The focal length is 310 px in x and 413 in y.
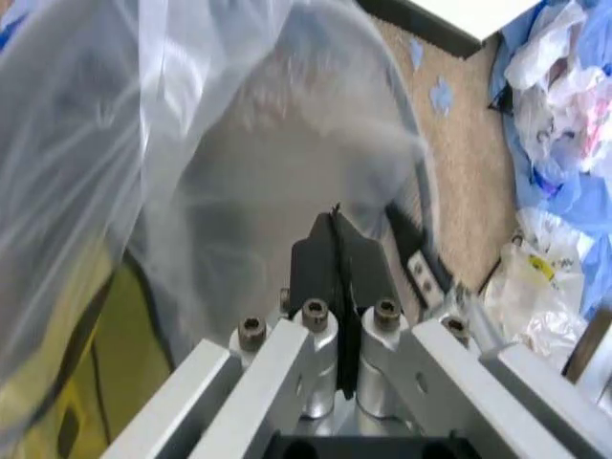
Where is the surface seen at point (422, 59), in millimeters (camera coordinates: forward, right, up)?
(655, 250, 272)

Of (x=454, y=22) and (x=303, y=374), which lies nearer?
(x=303, y=374)

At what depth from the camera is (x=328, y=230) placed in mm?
131

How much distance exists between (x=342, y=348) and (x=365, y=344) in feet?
0.036

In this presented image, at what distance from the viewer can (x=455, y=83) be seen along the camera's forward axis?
2.342ft

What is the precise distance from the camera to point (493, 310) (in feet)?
2.344

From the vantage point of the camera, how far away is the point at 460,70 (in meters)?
0.729

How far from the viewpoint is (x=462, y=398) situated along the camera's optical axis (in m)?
0.063

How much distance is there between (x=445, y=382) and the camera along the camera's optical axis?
0.068 metres

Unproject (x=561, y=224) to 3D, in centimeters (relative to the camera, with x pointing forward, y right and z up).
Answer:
(77.7, 64.9, 1.4)

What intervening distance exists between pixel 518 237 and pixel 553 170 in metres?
0.133

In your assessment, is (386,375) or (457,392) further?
(386,375)

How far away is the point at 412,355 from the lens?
0.078 m

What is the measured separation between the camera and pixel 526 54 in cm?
70.6

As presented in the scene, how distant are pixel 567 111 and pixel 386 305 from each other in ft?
2.881

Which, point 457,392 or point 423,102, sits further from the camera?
point 423,102

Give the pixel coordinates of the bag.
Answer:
(191, 191)

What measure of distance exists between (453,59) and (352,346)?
2.540ft
